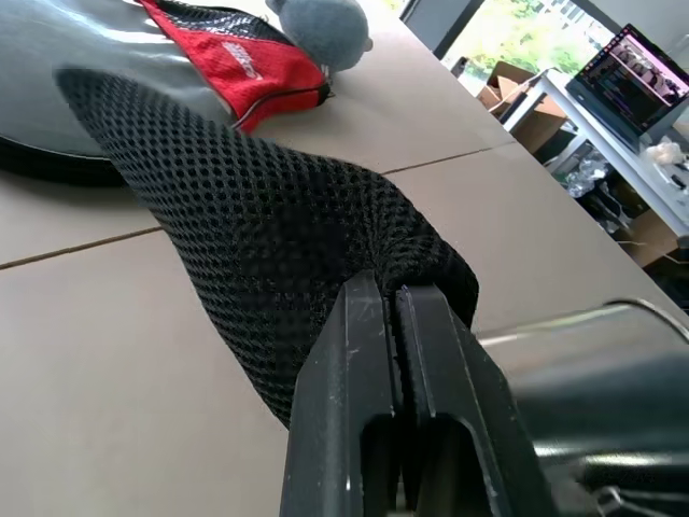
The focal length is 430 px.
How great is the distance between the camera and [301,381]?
6.4 cm

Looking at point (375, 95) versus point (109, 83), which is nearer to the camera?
point (109, 83)

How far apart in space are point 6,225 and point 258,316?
142 mm

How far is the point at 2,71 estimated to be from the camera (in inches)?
7.65

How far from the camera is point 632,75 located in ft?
3.67

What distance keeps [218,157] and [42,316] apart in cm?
10.6

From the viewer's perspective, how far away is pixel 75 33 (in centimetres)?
23.6

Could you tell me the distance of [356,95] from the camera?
41.5cm

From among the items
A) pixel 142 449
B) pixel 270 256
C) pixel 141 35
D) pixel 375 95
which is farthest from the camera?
pixel 375 95

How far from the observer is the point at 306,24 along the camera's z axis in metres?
0.35

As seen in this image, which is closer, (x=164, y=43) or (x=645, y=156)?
(x=164, y=43)

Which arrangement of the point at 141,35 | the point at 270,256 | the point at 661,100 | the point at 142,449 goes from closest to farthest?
1. the point at 270,256
2. the point at 142,449
3. the point at 141,35
4. the point at 661,100

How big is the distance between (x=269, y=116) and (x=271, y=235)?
234 millimetres

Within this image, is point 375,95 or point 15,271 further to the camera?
point 375,95

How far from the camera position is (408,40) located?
1.983 ft

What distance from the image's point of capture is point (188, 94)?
26.1 centimetres

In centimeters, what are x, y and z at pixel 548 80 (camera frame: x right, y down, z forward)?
(55.9, -49.5, 117.5)

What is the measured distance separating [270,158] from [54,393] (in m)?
0.12

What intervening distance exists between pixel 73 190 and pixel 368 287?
0.622ft

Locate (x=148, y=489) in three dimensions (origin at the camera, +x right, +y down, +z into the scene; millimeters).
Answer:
(-70, 81, 147)

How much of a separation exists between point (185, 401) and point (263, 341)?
87 millimetres

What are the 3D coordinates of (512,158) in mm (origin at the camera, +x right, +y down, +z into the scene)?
(206, -124, 528)

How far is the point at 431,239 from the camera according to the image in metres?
0.10
